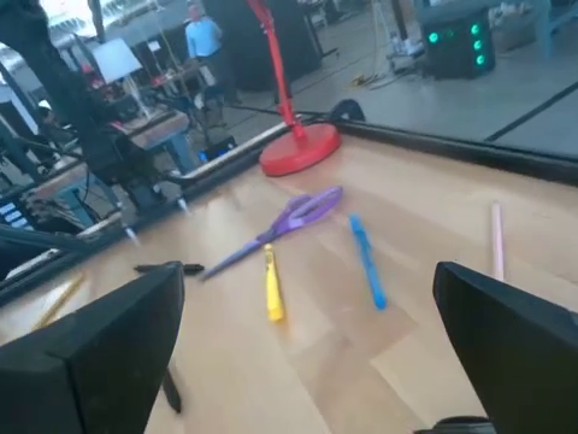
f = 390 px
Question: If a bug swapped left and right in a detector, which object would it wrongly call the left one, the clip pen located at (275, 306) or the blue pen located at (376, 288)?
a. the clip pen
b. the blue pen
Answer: b.

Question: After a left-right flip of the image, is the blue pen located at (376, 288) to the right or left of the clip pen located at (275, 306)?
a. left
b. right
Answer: a.

